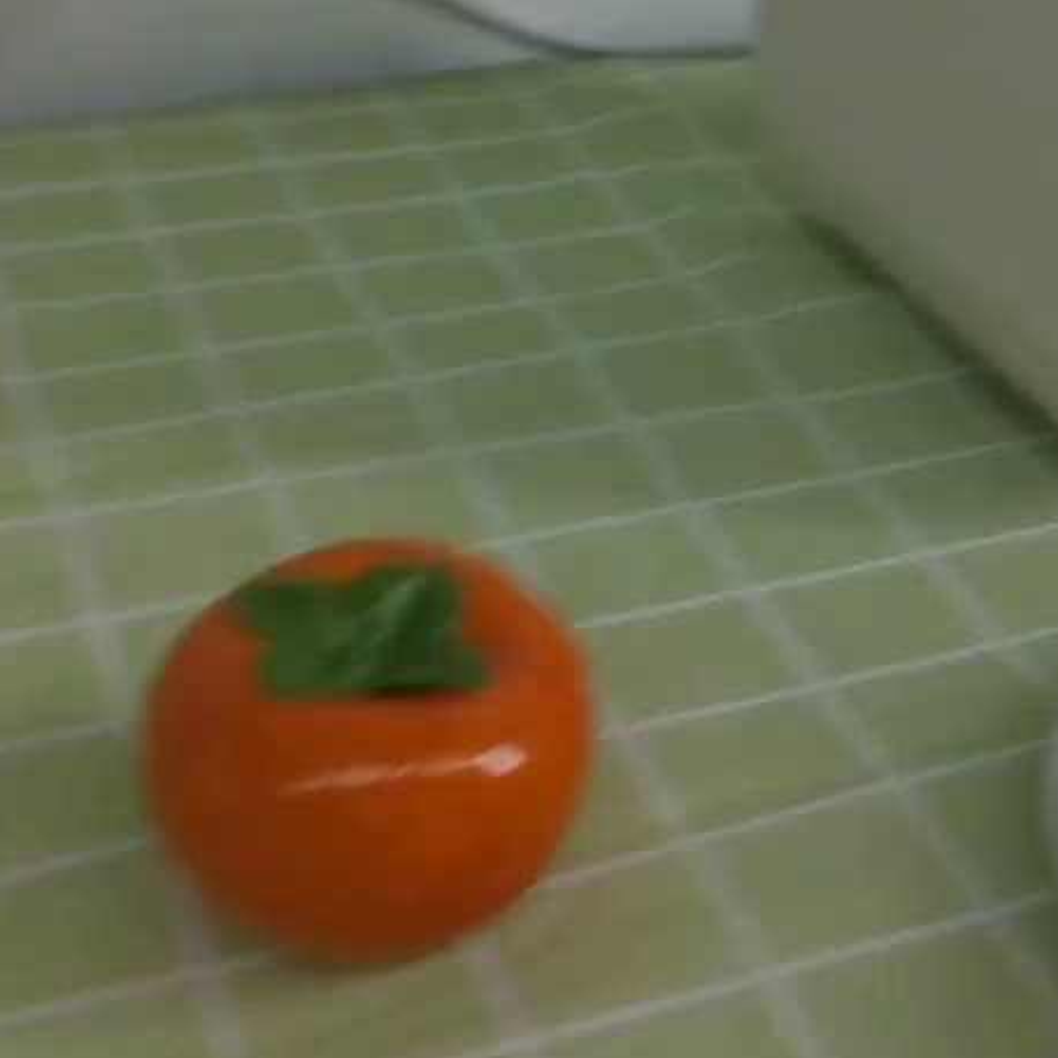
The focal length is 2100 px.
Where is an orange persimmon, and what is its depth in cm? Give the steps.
Pixel: (375, 708)
Endpoints: (211, 904), (527, 588)
Span in the image = √((527 - 211)² + (904 - 588)²) = 447 px
Actual span ≈ 7.8 cm
Distance from the camera = focal length · actual span / span in the image = 2100 · 7.8 / 447 = 36.6 cm
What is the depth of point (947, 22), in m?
0.55
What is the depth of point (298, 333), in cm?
58.2
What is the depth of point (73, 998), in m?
0.36
